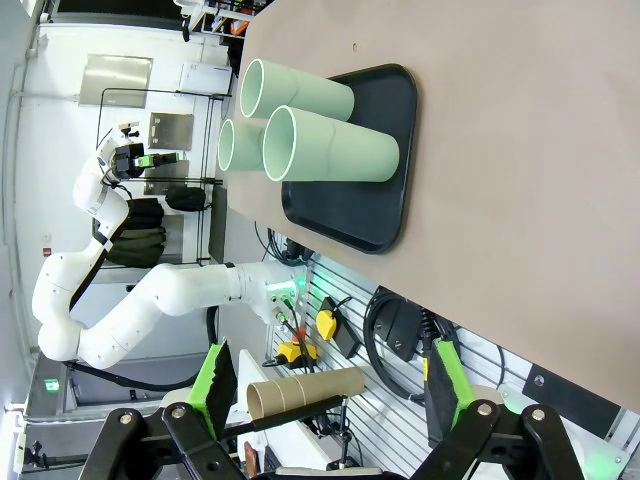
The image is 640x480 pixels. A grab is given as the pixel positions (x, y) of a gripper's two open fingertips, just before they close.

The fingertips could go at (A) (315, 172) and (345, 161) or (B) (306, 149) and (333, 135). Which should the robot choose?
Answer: B

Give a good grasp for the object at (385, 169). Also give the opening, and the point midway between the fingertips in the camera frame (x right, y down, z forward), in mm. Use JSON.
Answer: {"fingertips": [[310, 184], [318, 106]], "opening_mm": 89, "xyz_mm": [-9, -118, 387]}

